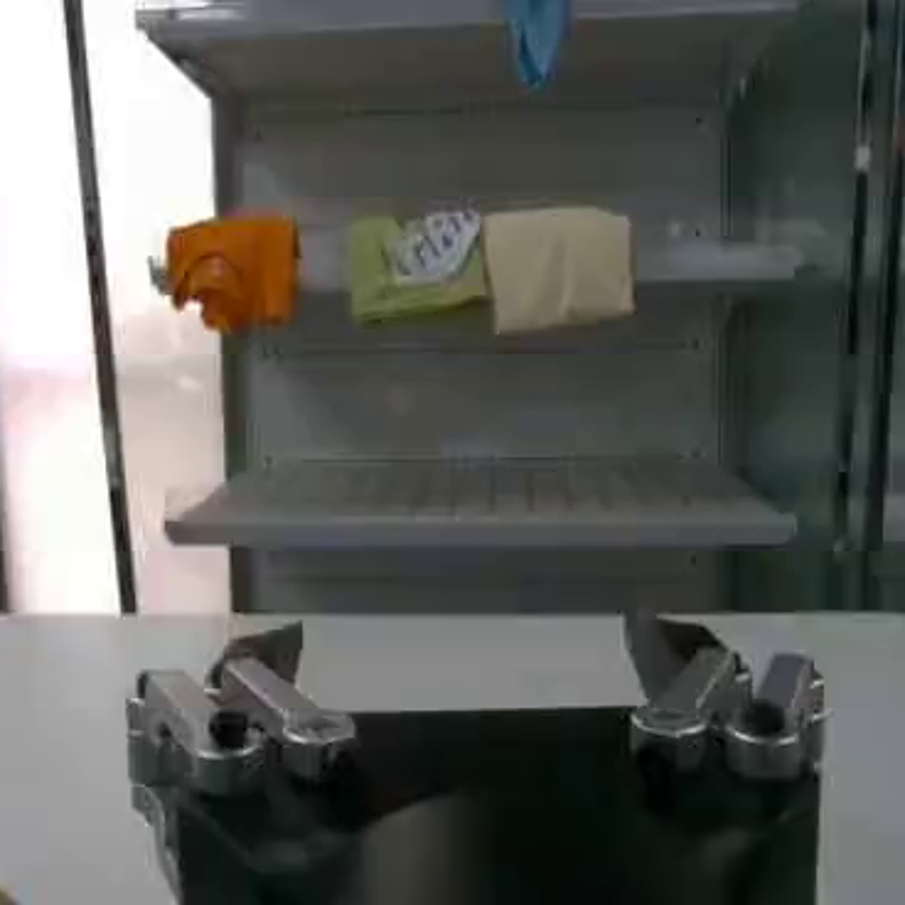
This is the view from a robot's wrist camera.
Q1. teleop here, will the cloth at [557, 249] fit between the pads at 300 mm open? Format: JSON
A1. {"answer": true}

